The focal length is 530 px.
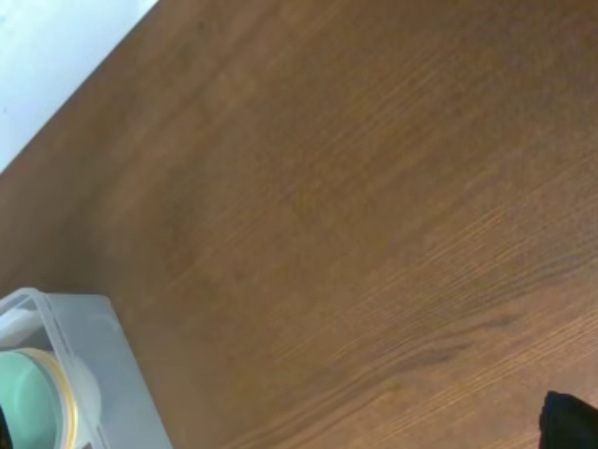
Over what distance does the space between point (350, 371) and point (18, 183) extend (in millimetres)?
422

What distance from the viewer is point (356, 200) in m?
0.426

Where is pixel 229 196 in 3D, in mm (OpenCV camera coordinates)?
(-62, -25, 470)

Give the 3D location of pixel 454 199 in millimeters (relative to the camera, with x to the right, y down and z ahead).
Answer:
(114, -18, 398)

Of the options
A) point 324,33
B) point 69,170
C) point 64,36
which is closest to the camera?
point 324,33

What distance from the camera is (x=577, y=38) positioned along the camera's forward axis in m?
0.376

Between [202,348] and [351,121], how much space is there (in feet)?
0.781

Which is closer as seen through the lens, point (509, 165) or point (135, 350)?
point (509, 165)

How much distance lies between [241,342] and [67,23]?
331 mm

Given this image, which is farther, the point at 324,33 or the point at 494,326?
the point at 324,33

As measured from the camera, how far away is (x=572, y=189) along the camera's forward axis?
1.216 feet

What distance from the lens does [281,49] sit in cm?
46.0

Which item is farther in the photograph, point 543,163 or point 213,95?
point 213,95

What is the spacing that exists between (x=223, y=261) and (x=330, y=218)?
106mm

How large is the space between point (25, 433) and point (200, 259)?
229mm

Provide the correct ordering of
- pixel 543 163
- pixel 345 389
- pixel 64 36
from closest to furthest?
pixel 543 163, pixel 345 389, pixel 64 36

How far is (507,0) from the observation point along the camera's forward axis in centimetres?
39.5

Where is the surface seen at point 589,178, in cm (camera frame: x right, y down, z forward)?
(19.4, -3.1, 36.8)

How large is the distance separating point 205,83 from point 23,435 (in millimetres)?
366

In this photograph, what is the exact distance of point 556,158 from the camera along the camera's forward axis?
0.375m

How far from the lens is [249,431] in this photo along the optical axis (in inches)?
17.60

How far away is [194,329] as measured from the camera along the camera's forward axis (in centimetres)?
47.4

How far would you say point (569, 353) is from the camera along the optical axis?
364 millimetres
